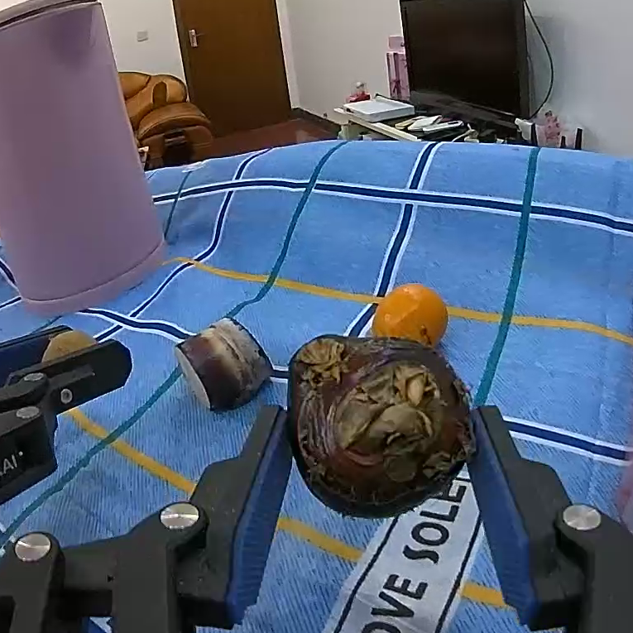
depth check: the dark purple-brown fruit located at (379, 431) vs the lilac kettle located at (63, 165), which is farther
[A] the lilac kettle
[B] the dark purple-brown fruit
A
Set the gripper width for the dark purple-brown fruit located at (379, 431): how wide is it?
[A] 67 mm
[B] 40 mm
[C] 14 mm
[D] 24 mm
B
